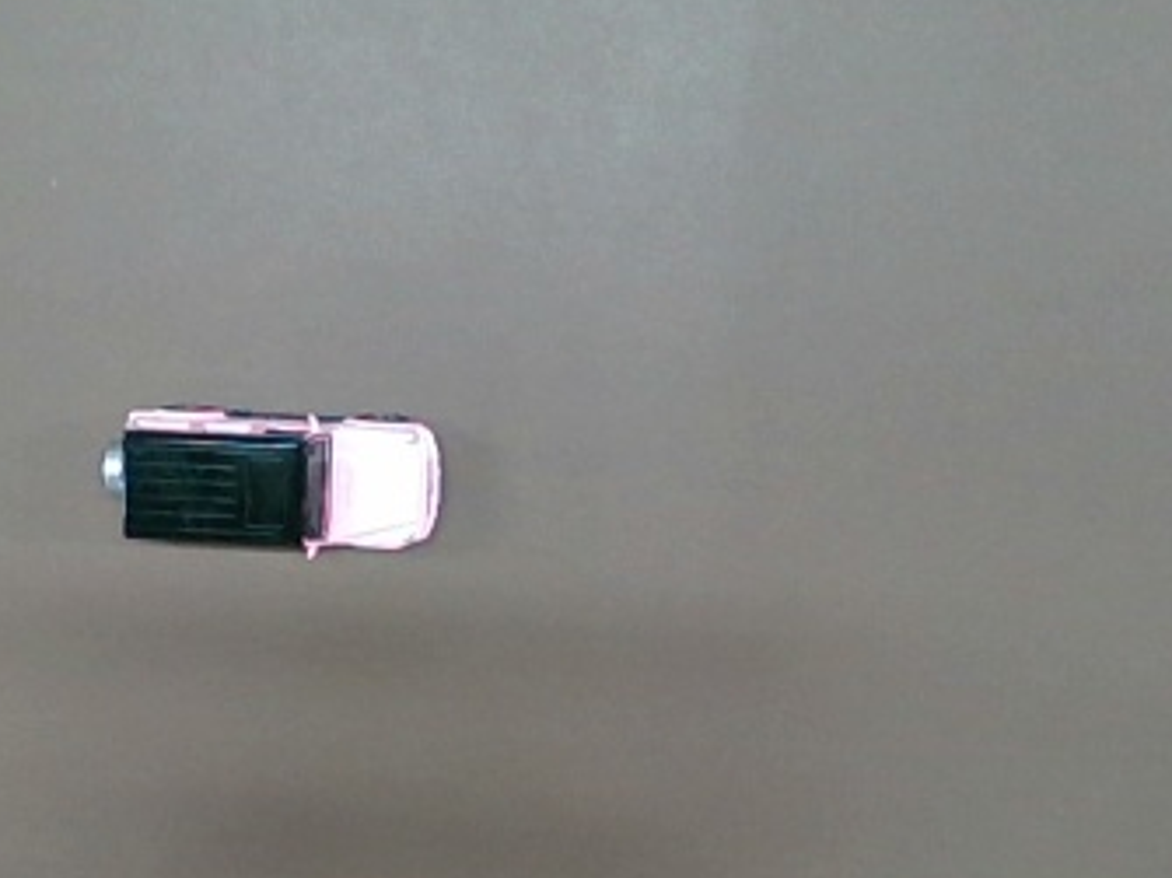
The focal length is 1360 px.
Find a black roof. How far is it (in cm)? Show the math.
Location: (194, 487)
Endpoints: (129, 485), (317, 493)
Size in pixels = sqrt((317 - 129)**2 + (493 - 485)**2) = 188 px
True size ~ 7.2 cm
Distance = focal length * true size / size in pixels = 1360 * 7.2 / 188 = 52.1 cm
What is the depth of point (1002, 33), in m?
0.513
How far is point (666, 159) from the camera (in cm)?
53.0
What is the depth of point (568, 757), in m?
0.594
